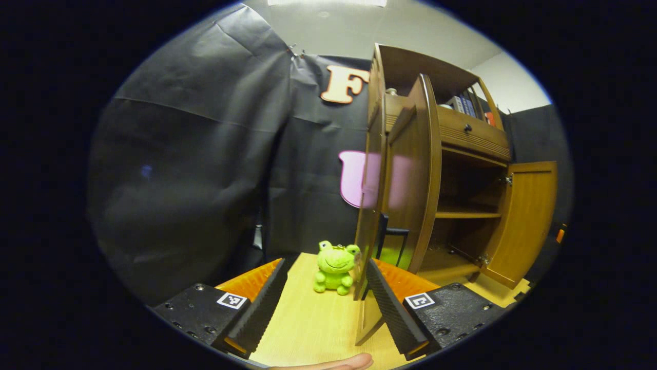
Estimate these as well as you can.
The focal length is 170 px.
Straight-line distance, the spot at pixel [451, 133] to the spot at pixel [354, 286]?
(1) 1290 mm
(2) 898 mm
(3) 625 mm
3

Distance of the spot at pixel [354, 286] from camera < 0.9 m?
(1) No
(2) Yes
2

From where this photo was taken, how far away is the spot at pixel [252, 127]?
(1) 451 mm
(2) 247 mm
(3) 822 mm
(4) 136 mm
1

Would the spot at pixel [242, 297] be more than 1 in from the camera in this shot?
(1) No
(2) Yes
2

